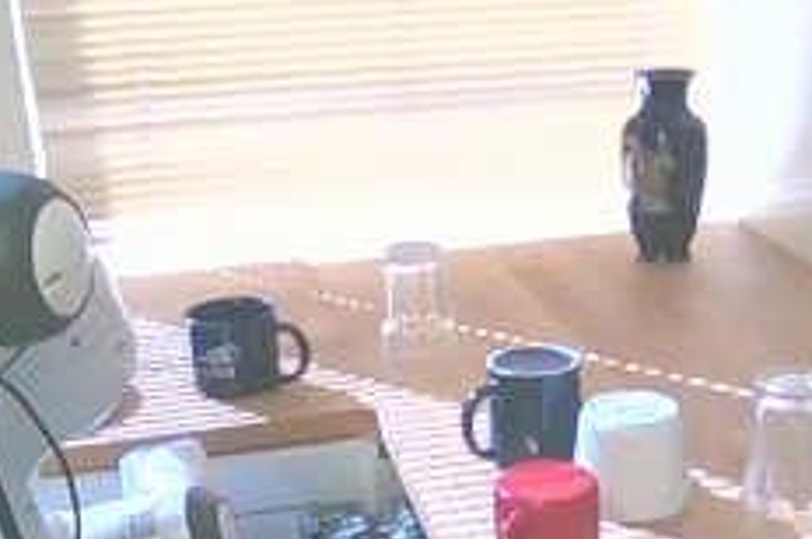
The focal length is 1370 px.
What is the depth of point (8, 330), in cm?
77.6
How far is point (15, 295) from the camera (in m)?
0.759
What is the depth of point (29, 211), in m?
0.761
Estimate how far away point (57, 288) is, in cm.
77.5
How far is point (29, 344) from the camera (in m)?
0.792
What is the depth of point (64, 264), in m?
0.775
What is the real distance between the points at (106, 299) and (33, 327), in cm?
16.0
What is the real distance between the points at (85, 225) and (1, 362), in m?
0.170
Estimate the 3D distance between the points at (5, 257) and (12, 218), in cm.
2.2
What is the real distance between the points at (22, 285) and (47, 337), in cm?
4.0
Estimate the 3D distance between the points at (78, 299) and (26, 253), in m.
0.047
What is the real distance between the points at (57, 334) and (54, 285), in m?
0.033
